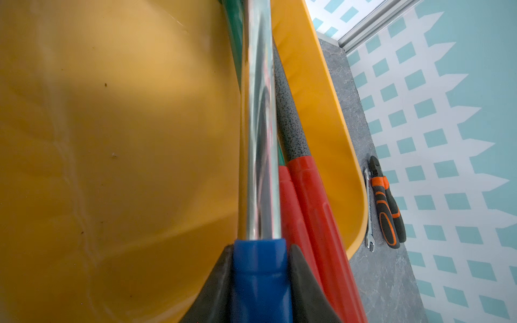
**Distance and direction, both horizontal and vertical, from the gripper's aim to the red grip at (340, 287)?**
48 millimeters to the right; 27 millimeters down

**distance left right from fingers to the wrench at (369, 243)?**
180 millimeters to the right

**what is distance of the wrench to the camera**
around 299 millimeters

**how much distance between gripper fingers and the blue handle**
around 22 millimeters

